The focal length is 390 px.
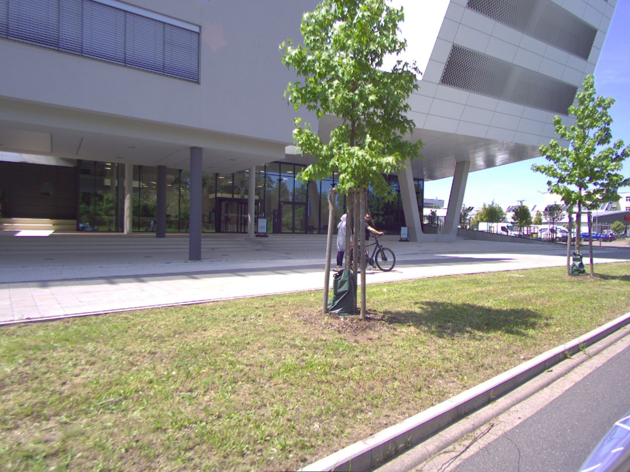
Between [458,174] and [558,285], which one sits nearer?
[558,285]

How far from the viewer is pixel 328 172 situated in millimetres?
5320

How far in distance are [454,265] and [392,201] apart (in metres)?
9.90

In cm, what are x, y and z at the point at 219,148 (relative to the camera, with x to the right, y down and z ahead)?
(-371, -327, 1519)

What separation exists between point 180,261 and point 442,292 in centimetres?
1000

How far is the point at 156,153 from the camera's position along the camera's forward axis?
1624cm

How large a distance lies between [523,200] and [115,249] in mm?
42755

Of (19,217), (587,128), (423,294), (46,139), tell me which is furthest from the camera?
(19,217)

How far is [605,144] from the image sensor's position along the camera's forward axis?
36.6 ft

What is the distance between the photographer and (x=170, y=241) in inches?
761

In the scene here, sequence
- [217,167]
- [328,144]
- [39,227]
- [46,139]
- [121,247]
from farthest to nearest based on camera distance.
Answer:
1. [39,227]
2. [217,167]
3. [121,247]
4. [46,139]
5. [328,144]

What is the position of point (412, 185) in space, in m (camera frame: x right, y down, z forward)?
(7.55, -3.78, 30.13)

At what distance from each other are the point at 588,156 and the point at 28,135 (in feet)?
57.9

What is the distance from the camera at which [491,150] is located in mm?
30425

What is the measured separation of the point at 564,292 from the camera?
8482mm

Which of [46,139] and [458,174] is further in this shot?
[458,174]

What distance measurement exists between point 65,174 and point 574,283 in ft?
103

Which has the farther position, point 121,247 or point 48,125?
point 121,247

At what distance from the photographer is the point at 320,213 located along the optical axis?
34.6 m

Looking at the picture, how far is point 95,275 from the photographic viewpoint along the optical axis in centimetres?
941

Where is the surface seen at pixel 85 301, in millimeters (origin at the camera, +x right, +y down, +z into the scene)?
(-3840, 1060, 6554)

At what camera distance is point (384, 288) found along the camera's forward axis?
8288 millimetres

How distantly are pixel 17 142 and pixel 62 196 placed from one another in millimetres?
15715
